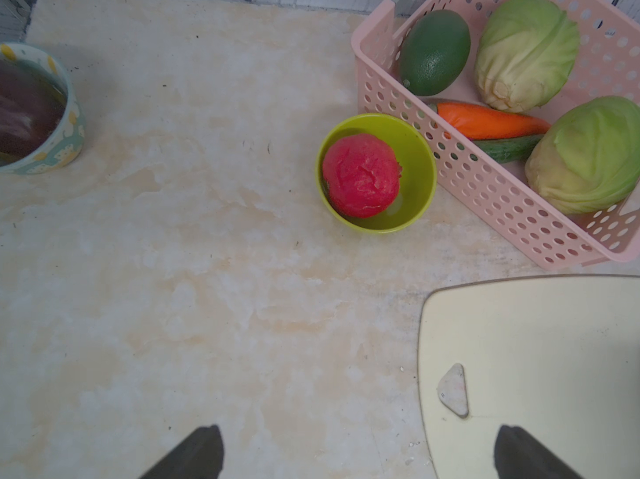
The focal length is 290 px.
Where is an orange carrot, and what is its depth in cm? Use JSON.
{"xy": [479, 122], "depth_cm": 30.2}
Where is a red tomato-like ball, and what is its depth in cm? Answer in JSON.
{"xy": [361, 171], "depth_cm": 24.6}
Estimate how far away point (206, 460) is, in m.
0.09
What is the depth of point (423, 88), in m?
0.31
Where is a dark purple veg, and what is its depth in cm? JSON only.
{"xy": [4, 107], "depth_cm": 24.5}
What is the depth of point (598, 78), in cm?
31.4
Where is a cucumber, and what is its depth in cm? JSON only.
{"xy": [511, 149], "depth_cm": 30.8}
